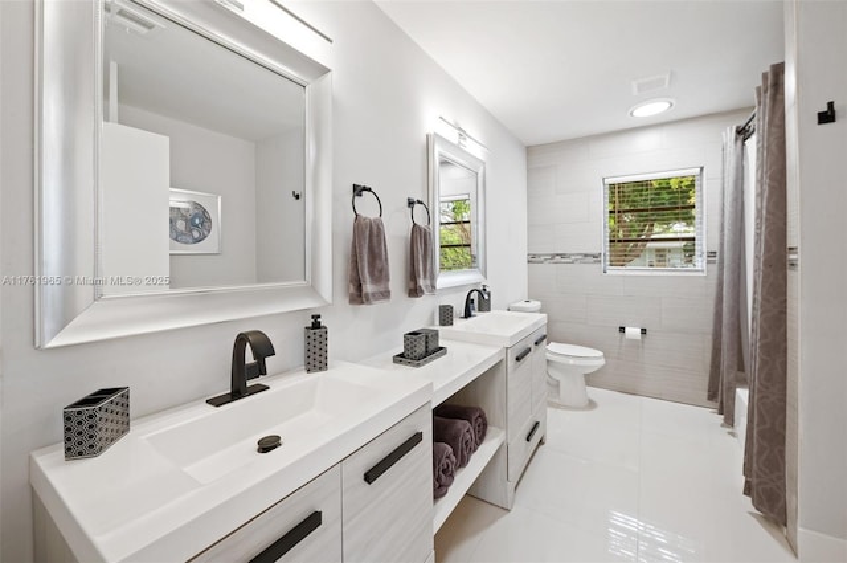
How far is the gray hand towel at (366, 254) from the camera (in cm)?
154.5
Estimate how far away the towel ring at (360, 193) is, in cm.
156.9
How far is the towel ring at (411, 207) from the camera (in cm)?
194.7
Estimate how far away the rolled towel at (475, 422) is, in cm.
173.1
